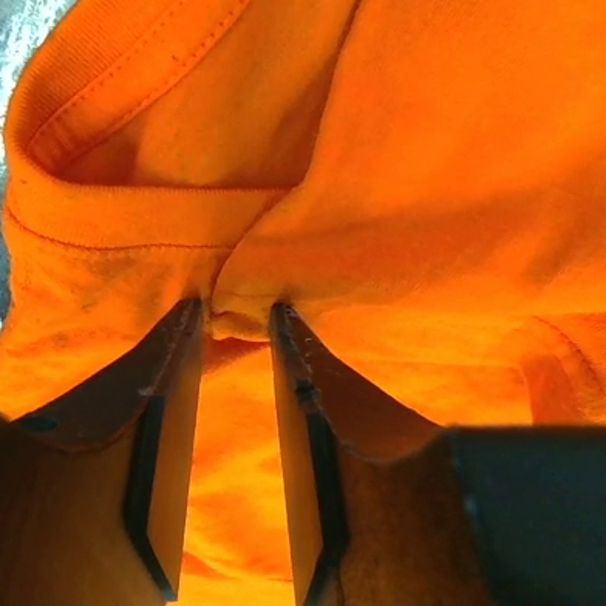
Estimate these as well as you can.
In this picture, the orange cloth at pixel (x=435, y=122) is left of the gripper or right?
Right.
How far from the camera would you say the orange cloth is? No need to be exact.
12 cm.
